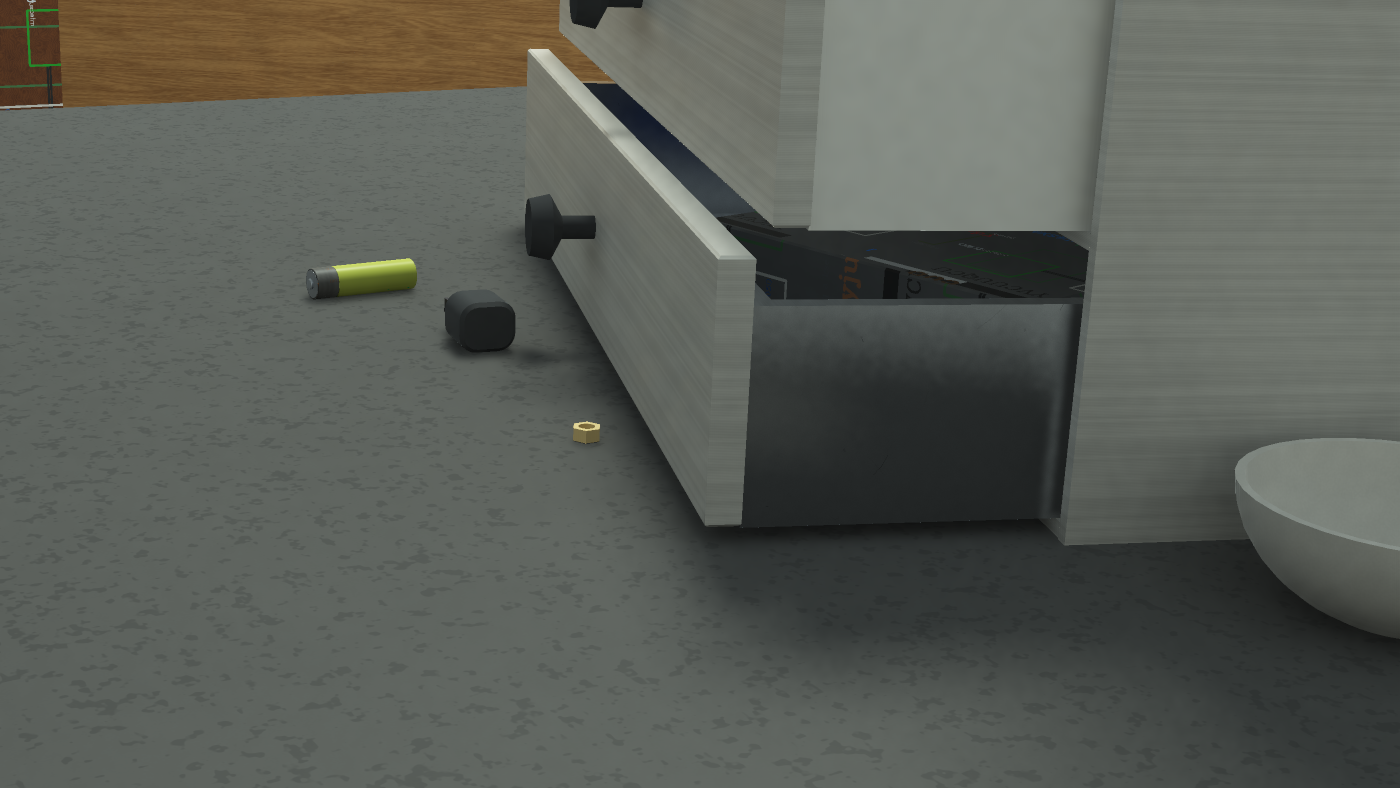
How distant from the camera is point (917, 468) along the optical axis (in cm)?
63.9

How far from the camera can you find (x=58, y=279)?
915 mm

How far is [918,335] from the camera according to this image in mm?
625

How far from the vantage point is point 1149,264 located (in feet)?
2.044

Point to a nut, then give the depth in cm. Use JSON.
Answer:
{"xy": [586, 432], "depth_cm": 72.1}

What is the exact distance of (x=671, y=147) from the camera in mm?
1069

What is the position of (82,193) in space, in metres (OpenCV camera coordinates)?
(-0.344, -0.112, 1.098)

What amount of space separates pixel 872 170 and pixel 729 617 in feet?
0.473

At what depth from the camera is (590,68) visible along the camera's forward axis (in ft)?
14.638

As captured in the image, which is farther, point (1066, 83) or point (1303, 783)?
point (1066, 83)

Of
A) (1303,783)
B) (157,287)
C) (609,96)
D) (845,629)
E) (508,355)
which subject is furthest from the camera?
(609,96)

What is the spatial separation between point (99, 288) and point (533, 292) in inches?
7.81

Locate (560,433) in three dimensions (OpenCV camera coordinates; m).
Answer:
(-0.052, 0.015, 0.733)

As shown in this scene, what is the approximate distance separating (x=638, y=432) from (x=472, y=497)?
0.094 m

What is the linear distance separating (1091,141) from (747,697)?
21.4cm

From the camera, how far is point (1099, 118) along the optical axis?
2.021 feet

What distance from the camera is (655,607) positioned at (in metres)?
0.582

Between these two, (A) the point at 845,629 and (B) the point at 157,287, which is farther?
(B) the point at 157,287
